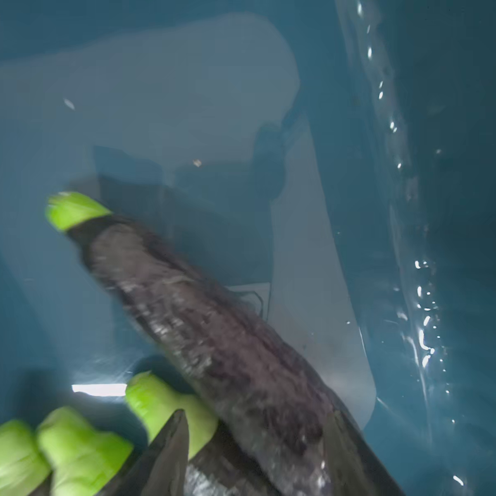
To line the gripper up with the eggplant seen at x=263, y=389, it needs to move 2 mm right.
The distance between the lens and the eggplant seen at x=263, y=389 is 101 mm.
For the arm to point straight at the eggplant seen at x=263, y=389, its up/down shift in the gripper's own frame is 4 mm up.
